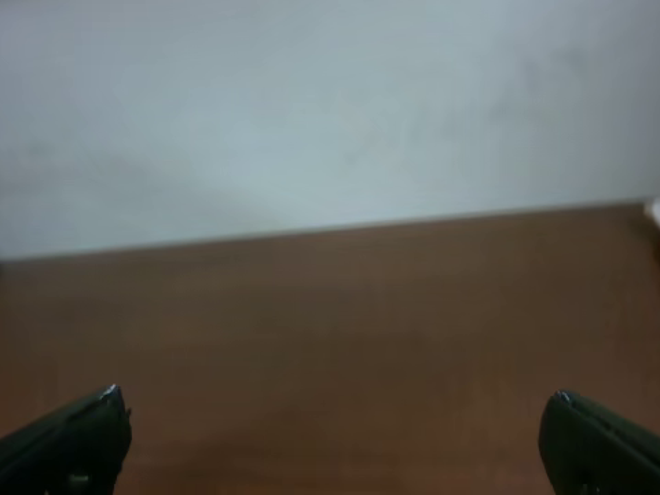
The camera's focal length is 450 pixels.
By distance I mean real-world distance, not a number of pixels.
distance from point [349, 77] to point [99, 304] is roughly 0.417 meters
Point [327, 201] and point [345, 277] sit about 0.132 meters from each other.
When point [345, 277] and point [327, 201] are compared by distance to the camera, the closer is point [345, 277].
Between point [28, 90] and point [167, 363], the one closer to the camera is point [167, 363].
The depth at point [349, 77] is 0.532 meters.
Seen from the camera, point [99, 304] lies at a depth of 0.561 meters.
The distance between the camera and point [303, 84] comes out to 0.543 meters.
